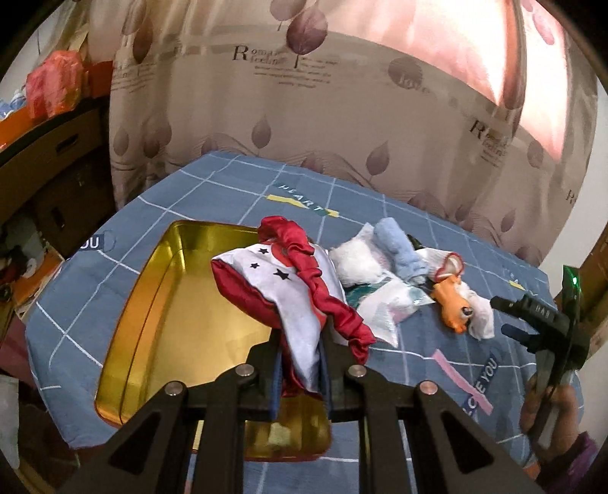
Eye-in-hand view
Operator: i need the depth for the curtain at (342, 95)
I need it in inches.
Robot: approximately 15.5 in
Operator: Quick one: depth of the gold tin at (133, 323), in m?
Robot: approximately 0.170 m
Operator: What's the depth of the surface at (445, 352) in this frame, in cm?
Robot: approximately 24.7 cm
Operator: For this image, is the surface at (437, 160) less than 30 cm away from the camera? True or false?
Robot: false
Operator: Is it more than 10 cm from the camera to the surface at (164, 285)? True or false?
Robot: true
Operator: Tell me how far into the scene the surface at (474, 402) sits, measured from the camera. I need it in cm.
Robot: approximately 19.2 cm
